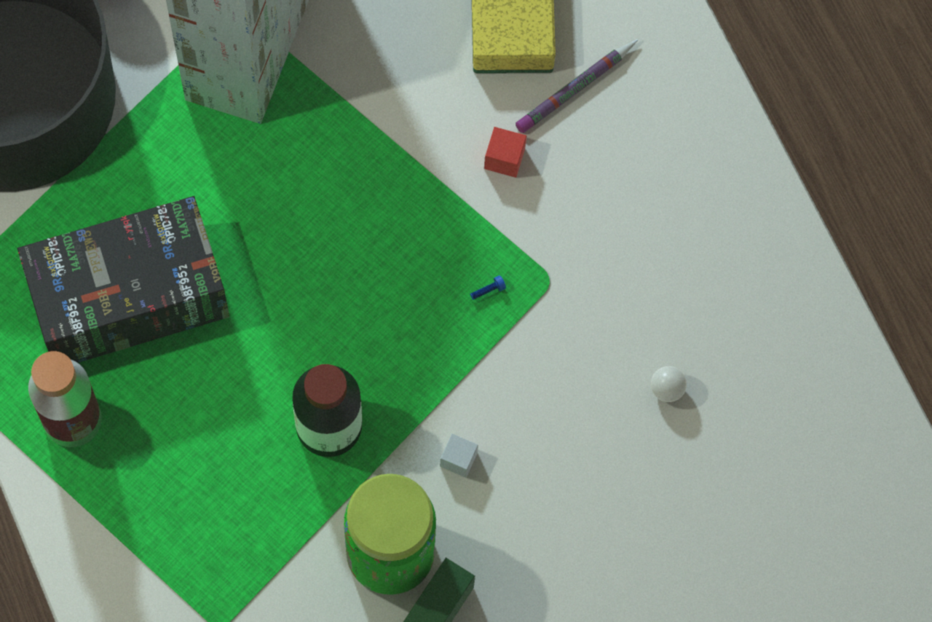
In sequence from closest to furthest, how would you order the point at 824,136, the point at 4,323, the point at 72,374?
the point at 72,374 < the point at 4,323 < the point at 824,136

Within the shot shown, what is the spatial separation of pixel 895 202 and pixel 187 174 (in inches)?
49.48

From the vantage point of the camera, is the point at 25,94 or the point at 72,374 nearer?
the point at 72,374

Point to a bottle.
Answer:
(64, 400)

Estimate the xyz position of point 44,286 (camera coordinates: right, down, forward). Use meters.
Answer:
(-0.311, -0.018, 1.910)

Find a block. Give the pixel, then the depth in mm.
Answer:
[459,455], 1919 mm

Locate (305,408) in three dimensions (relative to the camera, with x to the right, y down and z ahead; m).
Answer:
(-0.116, 0.071, 1.865)

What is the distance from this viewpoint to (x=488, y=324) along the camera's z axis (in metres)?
1.98

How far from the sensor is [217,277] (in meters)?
1.92

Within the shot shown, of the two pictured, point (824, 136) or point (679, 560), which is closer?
point (679, 560)

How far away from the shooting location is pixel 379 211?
200.3 cm

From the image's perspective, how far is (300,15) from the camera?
204.6 centimetres

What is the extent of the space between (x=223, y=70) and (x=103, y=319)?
210 millimetres

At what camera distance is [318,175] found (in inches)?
79.22

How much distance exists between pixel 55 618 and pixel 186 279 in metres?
0.27

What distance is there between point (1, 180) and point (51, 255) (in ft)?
0.31

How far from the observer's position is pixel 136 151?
2015 mm

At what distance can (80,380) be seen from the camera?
6.084 feet

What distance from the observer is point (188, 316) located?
1941mm
